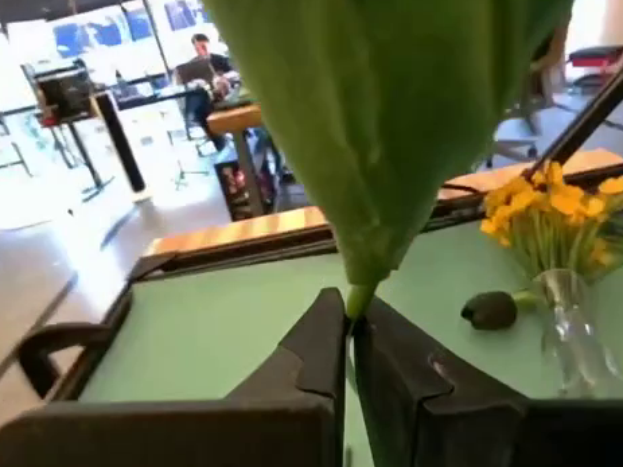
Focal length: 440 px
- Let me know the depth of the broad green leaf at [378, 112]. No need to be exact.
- approximately 7 cm
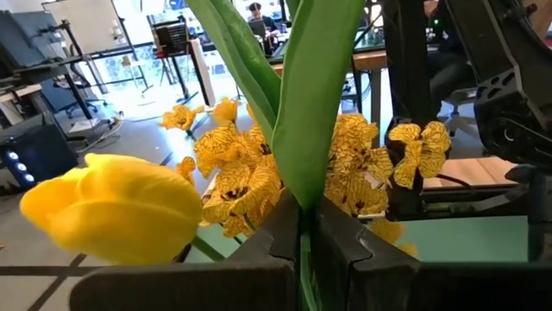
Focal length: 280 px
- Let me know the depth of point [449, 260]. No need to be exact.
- approximately 37 cm
